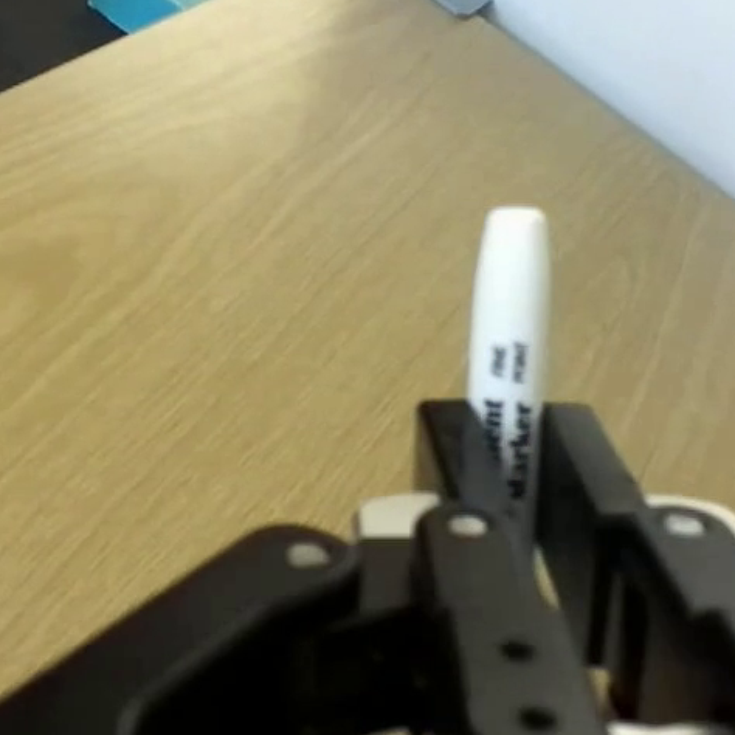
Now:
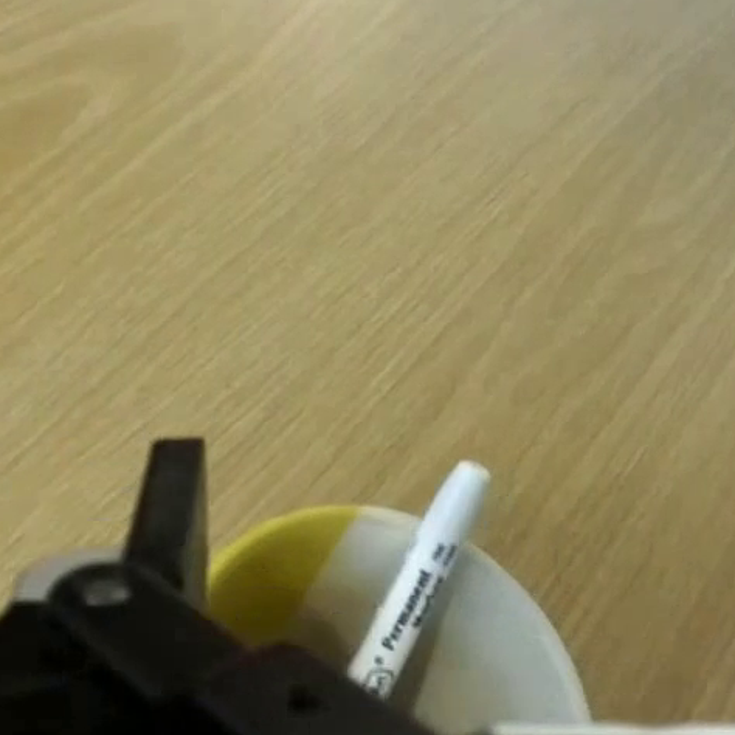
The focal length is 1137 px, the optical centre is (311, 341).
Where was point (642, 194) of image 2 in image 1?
hidden
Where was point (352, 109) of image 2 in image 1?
[249, 321]
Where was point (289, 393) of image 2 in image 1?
hidden
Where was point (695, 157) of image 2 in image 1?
[565, 359]
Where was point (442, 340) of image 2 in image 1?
hidden
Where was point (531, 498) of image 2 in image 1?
hidden
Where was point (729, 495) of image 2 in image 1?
hidden
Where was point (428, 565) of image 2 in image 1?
out of view
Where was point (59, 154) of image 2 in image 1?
out of view
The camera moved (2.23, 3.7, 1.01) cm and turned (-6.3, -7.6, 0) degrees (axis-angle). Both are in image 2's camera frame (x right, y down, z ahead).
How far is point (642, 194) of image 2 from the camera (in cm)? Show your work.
Same point in image 1: hidden, so can't triangulate
Depth: about 54.7 cm
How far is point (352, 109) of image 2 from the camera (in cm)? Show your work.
Same point in image 1: (249, 321)
Lens distortion: small
With the camera's turn undone = (249, 321) rotated by (6.3, 7.6, 0) degrees = (400, 195)
Parallax in y = 195 - 109 = 86 px
Pixels from centre = 195 - 341 = -146 px
Depth = (focal length * move down - pixels from centre * move ahead) / parallax = (1137 * 3.7 - (-146) * 1.01) / 86 = (4206.9 - (-147.46)) / 86 = 4354.36 / 86 = 50.6 cm
